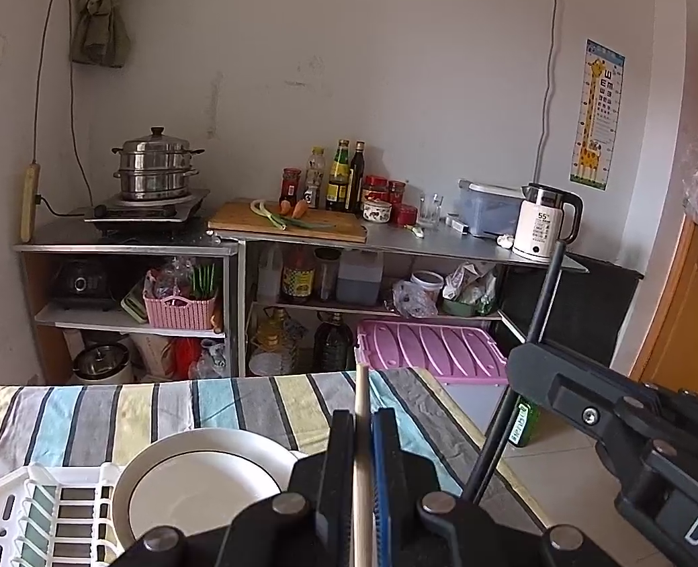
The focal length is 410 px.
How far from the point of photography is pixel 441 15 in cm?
132.3

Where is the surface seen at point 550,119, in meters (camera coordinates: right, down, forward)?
(0.841, -0.708, 1.505)

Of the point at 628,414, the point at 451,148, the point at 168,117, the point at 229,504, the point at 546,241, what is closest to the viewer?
the point at 628,414

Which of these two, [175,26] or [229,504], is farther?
[175,26]

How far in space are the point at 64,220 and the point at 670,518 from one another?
155.9 centimetres

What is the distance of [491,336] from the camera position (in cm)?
156.7

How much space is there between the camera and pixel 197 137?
54.94 inches

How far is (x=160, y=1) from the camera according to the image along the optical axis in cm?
116.6

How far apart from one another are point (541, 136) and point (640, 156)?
2.008 feet

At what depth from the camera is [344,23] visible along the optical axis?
1311 millimetres

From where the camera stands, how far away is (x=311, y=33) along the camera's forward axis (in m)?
1.314

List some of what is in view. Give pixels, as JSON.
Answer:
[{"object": "white dish rack", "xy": [30, 531]}, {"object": "wooden chopstick", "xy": [361, 497]}]

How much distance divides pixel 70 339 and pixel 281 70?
124.0cm

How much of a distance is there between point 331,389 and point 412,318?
1.083 meters

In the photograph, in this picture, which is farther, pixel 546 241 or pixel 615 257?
pixel 615 257

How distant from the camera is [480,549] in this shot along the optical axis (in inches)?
2.35

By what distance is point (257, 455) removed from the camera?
303mm

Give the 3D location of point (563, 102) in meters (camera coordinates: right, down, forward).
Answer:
(0.908, -0.795, 1.479)
